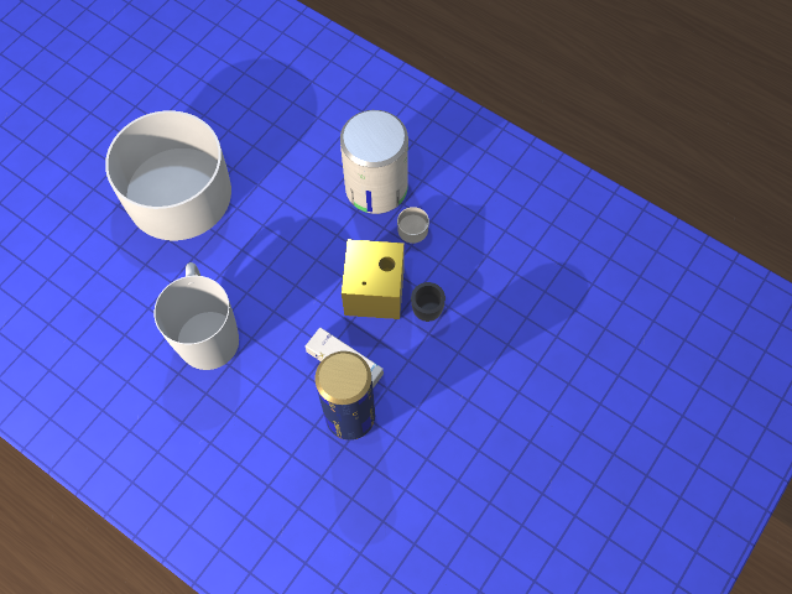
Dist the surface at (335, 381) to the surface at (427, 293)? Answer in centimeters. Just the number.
21.2
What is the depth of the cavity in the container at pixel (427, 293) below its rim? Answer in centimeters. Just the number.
2.1
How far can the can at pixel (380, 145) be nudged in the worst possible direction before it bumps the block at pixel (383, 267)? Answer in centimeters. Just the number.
6.4
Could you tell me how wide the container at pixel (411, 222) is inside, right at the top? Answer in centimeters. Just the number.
3.4
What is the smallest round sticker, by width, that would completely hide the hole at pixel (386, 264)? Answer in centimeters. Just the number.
1.8
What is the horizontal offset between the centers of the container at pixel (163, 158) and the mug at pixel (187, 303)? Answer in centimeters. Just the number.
19.5
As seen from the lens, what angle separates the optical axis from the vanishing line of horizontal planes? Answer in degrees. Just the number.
66
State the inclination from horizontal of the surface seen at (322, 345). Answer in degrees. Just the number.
0
